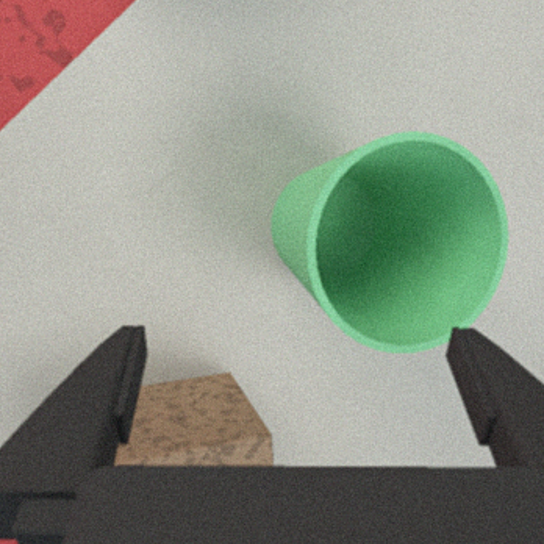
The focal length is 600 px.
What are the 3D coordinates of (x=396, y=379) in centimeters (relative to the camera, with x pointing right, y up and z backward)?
(6.4, -5.5, -31.4)

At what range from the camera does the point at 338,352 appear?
30.2 cm

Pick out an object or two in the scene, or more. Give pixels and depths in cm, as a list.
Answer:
- cup (396, 239): 27.7 cm

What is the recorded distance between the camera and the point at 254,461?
0.219m

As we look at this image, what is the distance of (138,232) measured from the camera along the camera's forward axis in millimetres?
265

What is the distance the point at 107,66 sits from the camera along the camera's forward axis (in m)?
0.250

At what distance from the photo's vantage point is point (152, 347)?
0.275 metres

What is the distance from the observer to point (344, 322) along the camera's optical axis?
0.208 m

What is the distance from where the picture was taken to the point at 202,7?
0.845 feet

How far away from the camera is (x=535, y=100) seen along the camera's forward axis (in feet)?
1.021
